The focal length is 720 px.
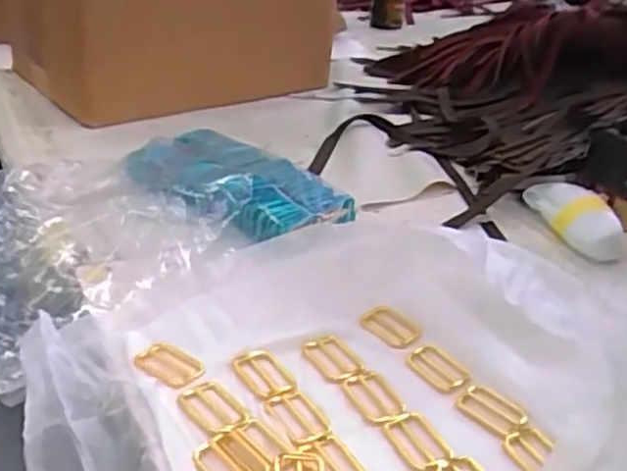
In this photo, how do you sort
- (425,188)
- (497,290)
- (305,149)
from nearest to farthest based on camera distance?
(497,290)
(425,188)
(305,149)

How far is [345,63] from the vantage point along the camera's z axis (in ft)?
3.731

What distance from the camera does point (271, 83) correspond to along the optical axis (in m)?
1.254

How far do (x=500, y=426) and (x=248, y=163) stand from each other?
1.181 ft

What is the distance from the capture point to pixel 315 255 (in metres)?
0.561

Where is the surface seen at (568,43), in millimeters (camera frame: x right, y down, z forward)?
(355, -267, 997)

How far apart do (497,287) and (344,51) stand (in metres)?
0.786

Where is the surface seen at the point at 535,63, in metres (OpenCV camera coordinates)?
(0.316, -0.245, 1.019)

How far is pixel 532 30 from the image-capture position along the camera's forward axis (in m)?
1.016

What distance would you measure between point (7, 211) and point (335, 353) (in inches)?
11.52

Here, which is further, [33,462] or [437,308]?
[437,308]

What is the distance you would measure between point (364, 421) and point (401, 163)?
420 mm

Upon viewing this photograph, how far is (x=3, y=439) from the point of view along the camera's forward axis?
166.9cm

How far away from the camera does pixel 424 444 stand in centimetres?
45.3

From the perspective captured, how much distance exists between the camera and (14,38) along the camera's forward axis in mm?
1094

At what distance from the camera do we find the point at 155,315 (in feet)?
1.731

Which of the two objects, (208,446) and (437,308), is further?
(437,308)

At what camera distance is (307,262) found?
56.1cm

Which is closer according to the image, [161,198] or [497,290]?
[497,290]

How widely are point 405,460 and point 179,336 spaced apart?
182 millimetres

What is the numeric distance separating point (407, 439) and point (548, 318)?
0.509 ft

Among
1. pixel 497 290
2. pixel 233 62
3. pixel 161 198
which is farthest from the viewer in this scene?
pixel 233 62

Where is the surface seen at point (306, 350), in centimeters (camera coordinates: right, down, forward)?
(-0.5, 8.3, 52.2)
